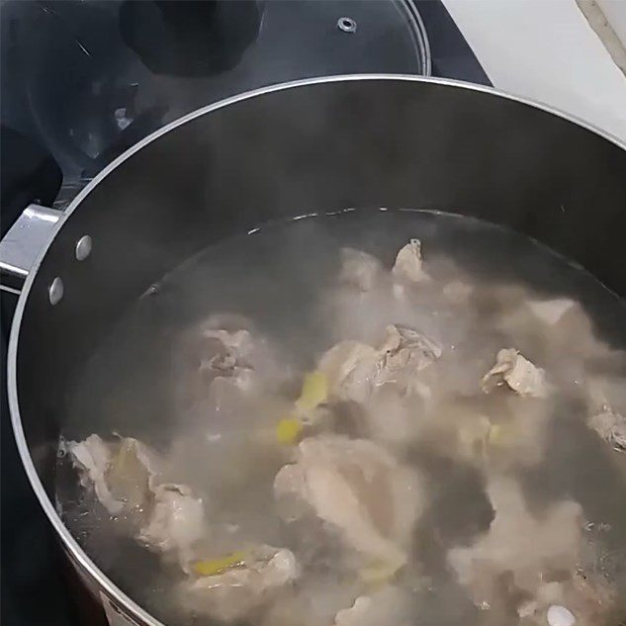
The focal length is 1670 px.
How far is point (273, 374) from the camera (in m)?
0.711
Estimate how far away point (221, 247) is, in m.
0.764
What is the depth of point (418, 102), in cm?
71.9
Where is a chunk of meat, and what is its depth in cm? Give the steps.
Position in the image: (355, 493)
Edges: (298, 458), (410, 529)
Span in the image = √((410 - 298)² + (529 - 458)²) = 133 px
Physical span ≈ 5.3 cm
Depth = focal length · physical span / span in the image = 1670 · 5.3 / 133 = 66.5 cm
